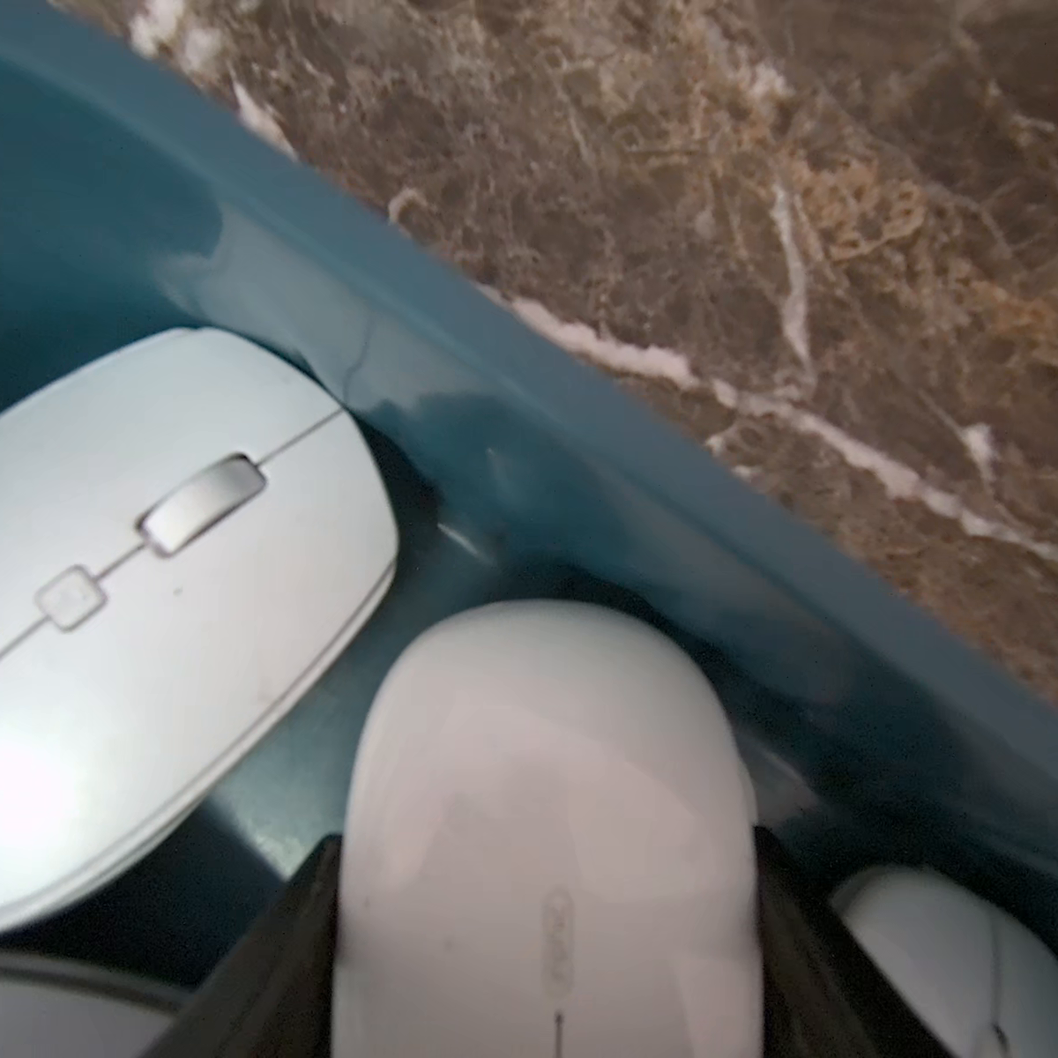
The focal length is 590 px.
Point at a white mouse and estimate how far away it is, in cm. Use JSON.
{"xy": [547, 733], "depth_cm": 7.7}
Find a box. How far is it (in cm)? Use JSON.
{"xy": [517, 366], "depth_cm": 5.0}
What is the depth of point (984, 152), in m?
0.125
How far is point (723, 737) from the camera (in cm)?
8.1
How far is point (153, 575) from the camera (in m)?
0.082
